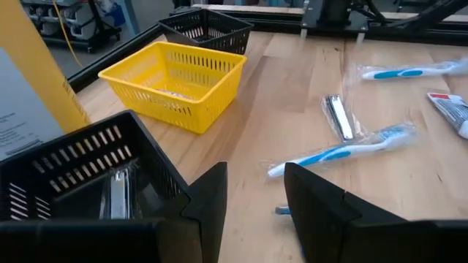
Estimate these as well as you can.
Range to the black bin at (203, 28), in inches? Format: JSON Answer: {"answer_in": 19.6}
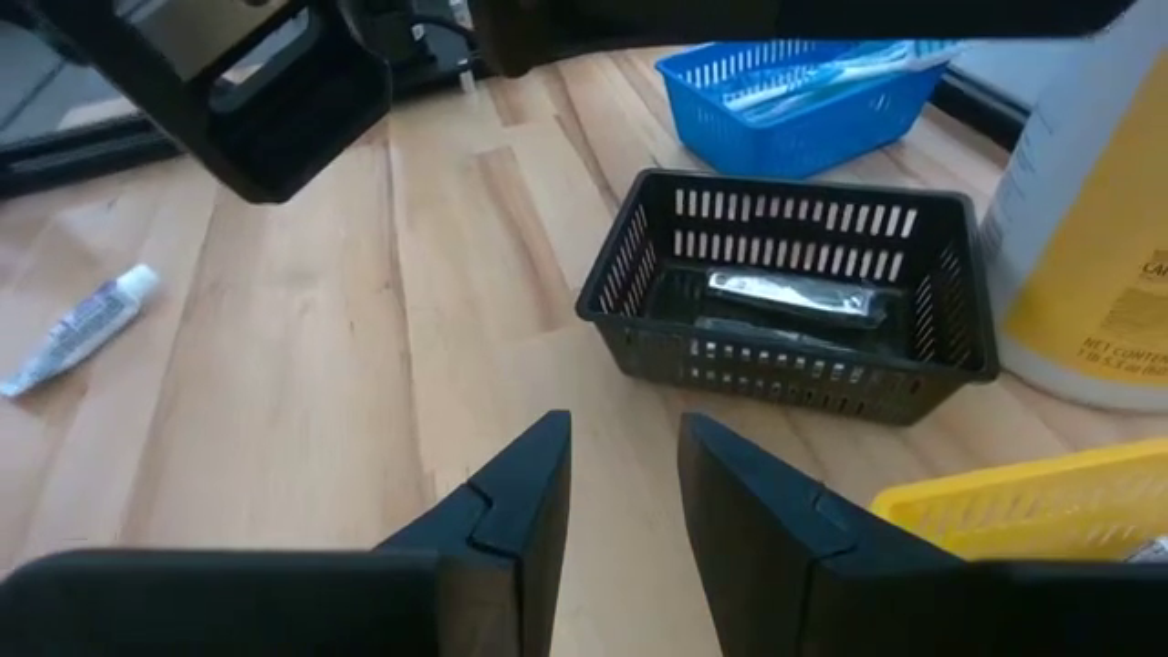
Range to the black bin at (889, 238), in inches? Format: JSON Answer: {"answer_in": 11.3}
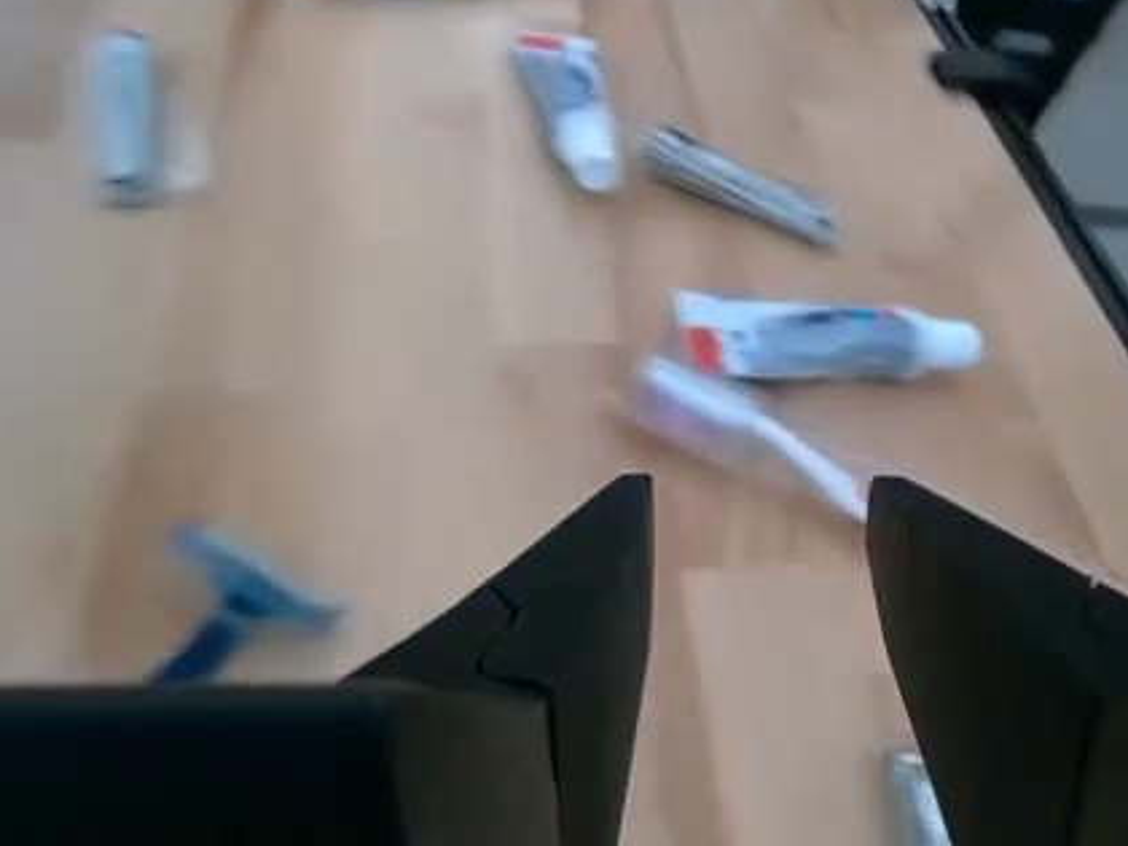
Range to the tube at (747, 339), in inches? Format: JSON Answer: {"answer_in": 11.0}
